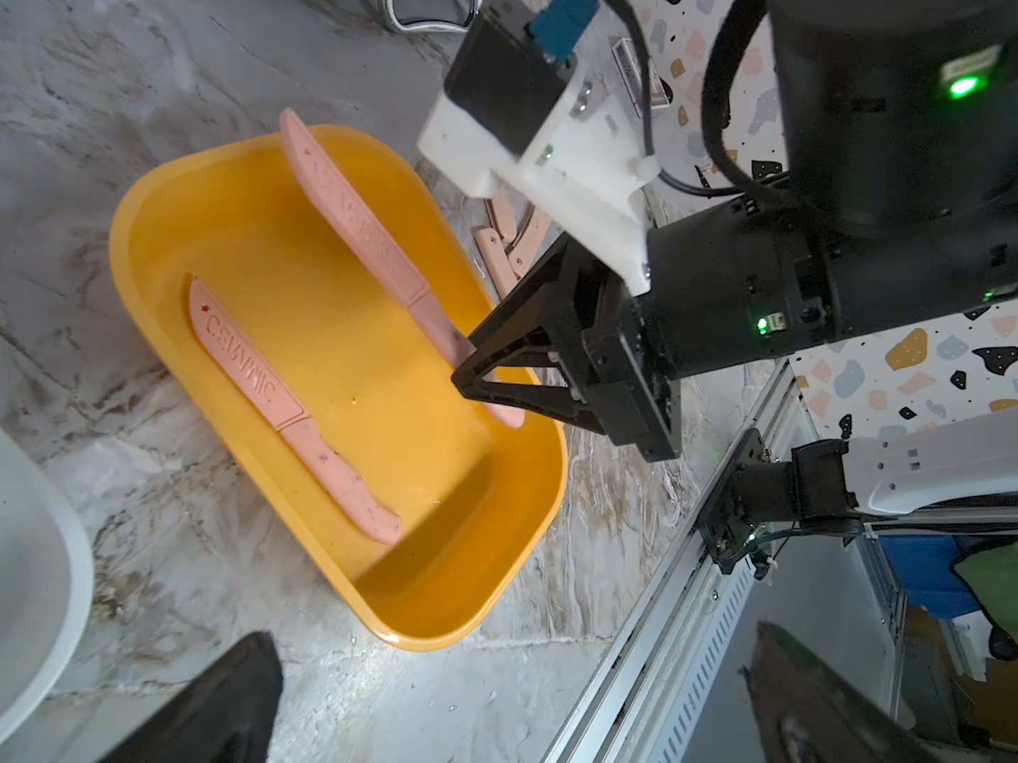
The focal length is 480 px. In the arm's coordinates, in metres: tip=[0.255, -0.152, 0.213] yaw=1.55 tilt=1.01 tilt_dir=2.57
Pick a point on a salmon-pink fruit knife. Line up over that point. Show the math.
Salmon-pink fruit knife: pixel (222, 339)
Going straight down, the gripper lands at: (260, 595)
Gap right in the picture ~ -0.040 m
Gap up in the picture ~ 0.116 m
Picture right, in the arm's axes = (cos(yaw), sin(yaw)) = (cos(1.55), sin(1.55)) = (0.021, 1.000)
Picture up, in the arm's axes = (-sin(yaw), cos(yaw)) = (-1.000, 0.021)
Move = gap right * picture right + gap up * picture up = -0.040 * (0.021, 1.000) + 0.116 * (-1.000, 0.021) = (-0.117, -0.038) m
New position = tip + move = (0.255, -0.152) + (-0.117, -0.038) = (0.138, -0.190) m
Length of the move = sqrt((-0.117)**2 + (-0.038)**2) = 0.123 m
Lined up already (within 0.02 m)? 0.123 >= 0.02, so no
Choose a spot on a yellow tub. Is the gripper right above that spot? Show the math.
Yellow tub: pixel (217, 218)
Going straight down, the gripper lands at: (260, 595)
Gap right in the picture ~ -0.054 m
Gap up in the picture ~ 0.171 m
Picture right, in the arm's axes = (cos(yaw), sin(yaw)) = (cos(1.55), sin(1.55)) = (0.021, 1.000)
Picture up, in the arm's axes = (-sin(yaw), cos(yaw)) = (-1.000, 0.021)
Move = gap right * picture right + gap up * picture up = -0.054 * (0.021, 1.000) + 0.171 * (-1.000, 0.021) = (-0.172, -0.050) m
New position = tip + move = (0.255, -0.152) + (-0.172, -0.050) = (0.083, -0.202) m
Length of the move = sqrt((-0.172)**2 + (-0.050)**2) = 0.179 m
Lined up (within 0.02 m)? 0.179 >= 0.02, so no
